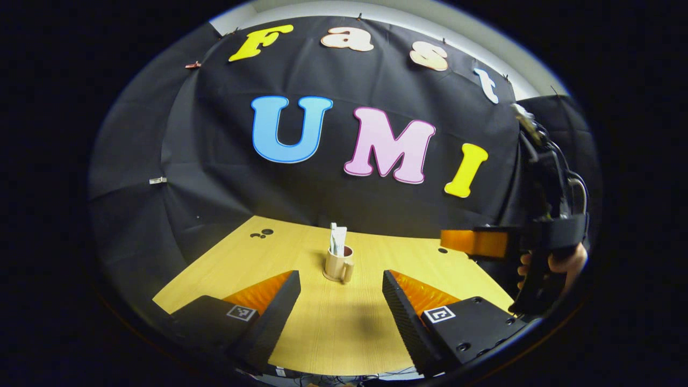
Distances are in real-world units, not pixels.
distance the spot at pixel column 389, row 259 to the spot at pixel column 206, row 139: 101.5 centimetres
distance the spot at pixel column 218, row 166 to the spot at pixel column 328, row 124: 53.3 centimetres
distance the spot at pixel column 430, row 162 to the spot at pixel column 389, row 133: 23.4 centimetres
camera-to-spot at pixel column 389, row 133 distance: 63.3 centimetres
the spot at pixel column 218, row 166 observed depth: 62.1 centimetres
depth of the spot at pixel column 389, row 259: 64.5 centimetres
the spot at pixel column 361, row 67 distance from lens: 52.2 centimetres
